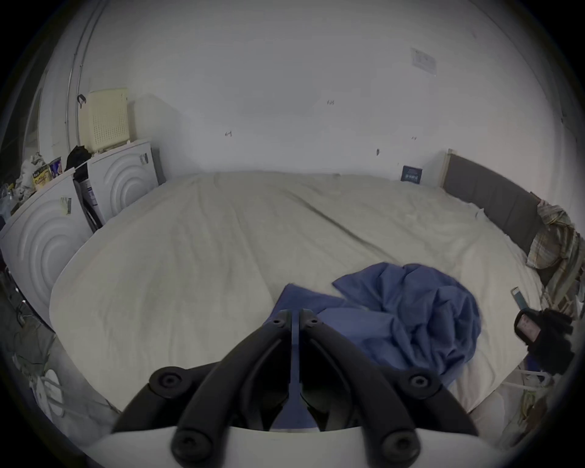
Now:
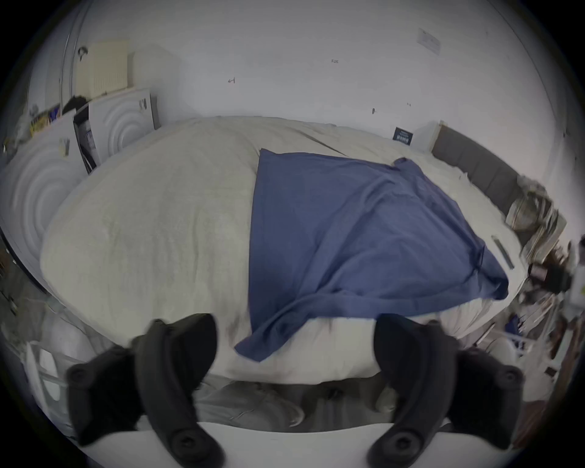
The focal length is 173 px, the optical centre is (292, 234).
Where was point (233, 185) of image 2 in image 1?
[209, 298]
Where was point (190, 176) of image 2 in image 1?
[171, 277]
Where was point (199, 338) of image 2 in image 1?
on the gripper
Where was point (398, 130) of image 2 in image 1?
[405, 168]
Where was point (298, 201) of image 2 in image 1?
hidden
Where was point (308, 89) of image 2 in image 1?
[307, 137]
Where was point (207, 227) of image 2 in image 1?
[182, 354]
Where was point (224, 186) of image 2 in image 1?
[200, 299]
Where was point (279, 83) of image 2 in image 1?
[277, 134]
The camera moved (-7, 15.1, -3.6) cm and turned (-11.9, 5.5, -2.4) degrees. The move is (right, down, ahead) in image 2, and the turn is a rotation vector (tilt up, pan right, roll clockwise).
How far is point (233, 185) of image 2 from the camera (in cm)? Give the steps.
Same point in image 1: (209, 298)
Lens distortion: too large to triangulate
Estimated depth ≈ 32.6 cm
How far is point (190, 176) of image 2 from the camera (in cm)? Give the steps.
Same point in image 1: (171, 277)
Lens distortion: too large to triangulate
Estimated depth ≈ 33.9 cm
